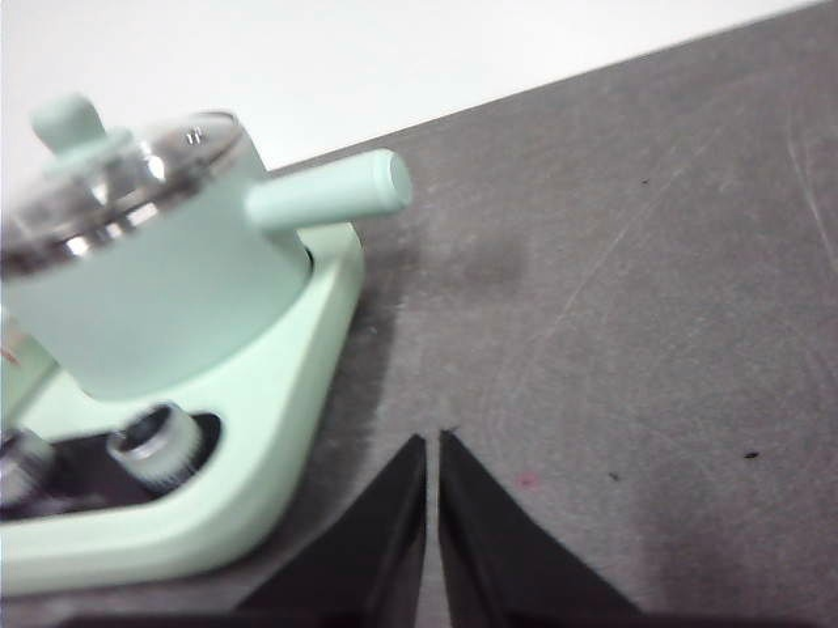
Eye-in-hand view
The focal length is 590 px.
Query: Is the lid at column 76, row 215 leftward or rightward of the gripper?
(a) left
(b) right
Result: a
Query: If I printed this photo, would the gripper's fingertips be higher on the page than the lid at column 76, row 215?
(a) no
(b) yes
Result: a
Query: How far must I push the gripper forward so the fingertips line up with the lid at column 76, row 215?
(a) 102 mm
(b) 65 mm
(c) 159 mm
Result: c
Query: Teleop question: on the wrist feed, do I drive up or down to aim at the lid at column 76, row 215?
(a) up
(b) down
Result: a
